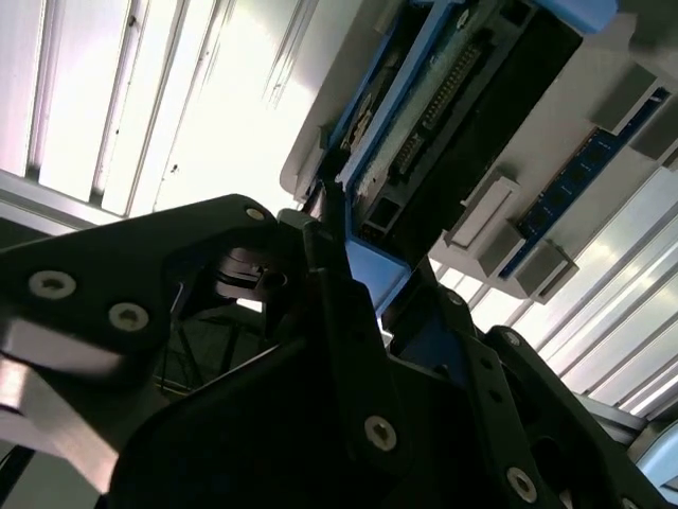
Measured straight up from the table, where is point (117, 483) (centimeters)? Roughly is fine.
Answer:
23
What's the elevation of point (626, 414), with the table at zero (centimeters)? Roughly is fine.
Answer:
0
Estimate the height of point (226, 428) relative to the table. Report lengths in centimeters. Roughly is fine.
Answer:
22
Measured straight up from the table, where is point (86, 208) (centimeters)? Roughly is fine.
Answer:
0
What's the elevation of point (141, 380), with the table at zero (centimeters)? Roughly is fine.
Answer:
21
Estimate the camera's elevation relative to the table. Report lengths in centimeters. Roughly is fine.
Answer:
26
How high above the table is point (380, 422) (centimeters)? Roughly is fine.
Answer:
22
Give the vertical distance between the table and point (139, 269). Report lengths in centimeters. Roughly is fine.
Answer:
20
